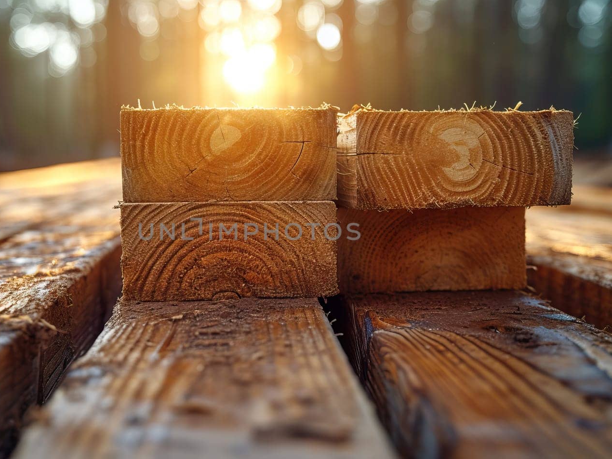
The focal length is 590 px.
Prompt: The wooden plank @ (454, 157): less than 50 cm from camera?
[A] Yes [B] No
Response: A

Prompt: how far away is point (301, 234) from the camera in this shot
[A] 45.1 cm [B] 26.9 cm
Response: B

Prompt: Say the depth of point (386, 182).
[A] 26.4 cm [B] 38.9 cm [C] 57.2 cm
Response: A

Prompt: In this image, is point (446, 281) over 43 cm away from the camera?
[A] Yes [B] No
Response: B

